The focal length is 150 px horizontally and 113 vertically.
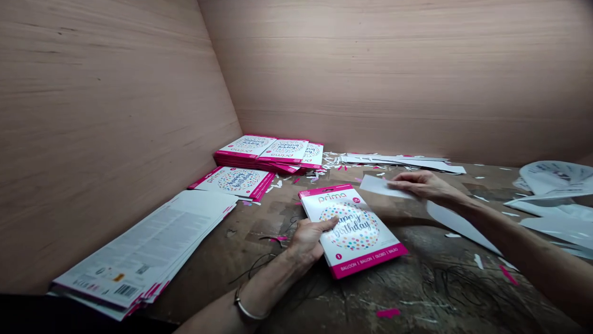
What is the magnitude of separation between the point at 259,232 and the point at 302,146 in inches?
14.56

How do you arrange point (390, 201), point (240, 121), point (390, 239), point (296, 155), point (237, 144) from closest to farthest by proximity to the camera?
point (390, 239) < point (390, 201) < point (296, 155) < point (237, 144) < point (240, 121)

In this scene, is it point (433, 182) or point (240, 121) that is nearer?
point (433, 182)

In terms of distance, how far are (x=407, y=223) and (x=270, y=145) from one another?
0.491m

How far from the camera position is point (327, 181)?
0.454m

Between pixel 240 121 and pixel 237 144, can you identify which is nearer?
pixel 237 144

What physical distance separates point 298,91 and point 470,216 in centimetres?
54.9

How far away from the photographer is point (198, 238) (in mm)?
291

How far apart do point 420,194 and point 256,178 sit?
1.307 feet

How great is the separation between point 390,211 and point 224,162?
1.696ft

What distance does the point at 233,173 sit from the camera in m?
0.480

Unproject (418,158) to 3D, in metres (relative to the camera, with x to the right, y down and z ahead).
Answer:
(0.478, -0.045, 0.546)

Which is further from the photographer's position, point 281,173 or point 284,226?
point 281,173

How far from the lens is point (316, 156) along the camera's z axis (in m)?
0.500

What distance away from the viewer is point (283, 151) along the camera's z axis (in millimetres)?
504

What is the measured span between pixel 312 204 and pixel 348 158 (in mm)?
310

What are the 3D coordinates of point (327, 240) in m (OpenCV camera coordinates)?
(0.054, 0.169, 0.260)

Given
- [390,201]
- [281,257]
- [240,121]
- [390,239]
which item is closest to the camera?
[281,257]

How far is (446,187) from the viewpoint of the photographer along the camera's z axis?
0.746ft

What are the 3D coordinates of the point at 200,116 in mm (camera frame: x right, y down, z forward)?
(-250, -175, 407)

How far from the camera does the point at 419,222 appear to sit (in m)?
0.321

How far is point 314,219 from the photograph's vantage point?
29.2cm

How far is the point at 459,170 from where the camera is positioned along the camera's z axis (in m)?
0.471
